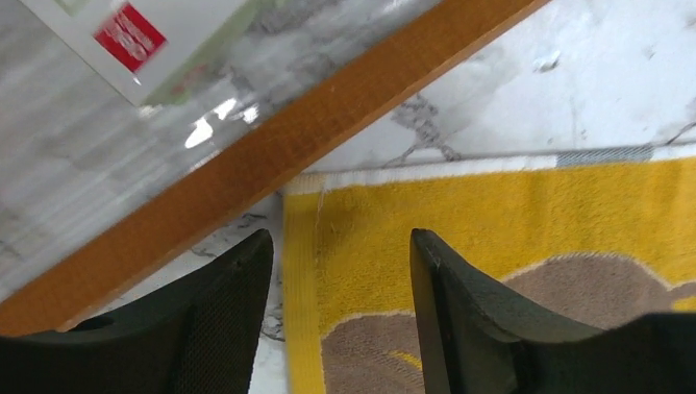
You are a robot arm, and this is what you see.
### Tell me the distance from the viewpoint to the surface at (223, 154). (Unit: millimeters) Answer in a sentence.
Measured from the camera, the surface at (223, 154) is 150 millimeters away.

### What's the depth to the surface at (504, 158)? (Unit: millimeters) Answer in a sentence.
From where the picture was taken, the surface at (504, 158) is about 187 millimeters away.

### What distance is the surface at (481, 293) from the camera at? (Unit: millimeters) Answer in a sentence.
The distance between the camera and the surface at (481, 293) comes out to 90 millimeters.

### Guess how far the surface at (566, 187) is from the lens. (Unit: millimeters) Answer in a sentence.
In this image, the depth of the surface at (566, 187) is roughly 194 millimeters.

### What's the distance to the surface at (300, 150) from the camera position? (Unit: millimeters) Answer in a sentence.
From where the picture was taken, the surface at (300, 150) is about 148 millimeters away.

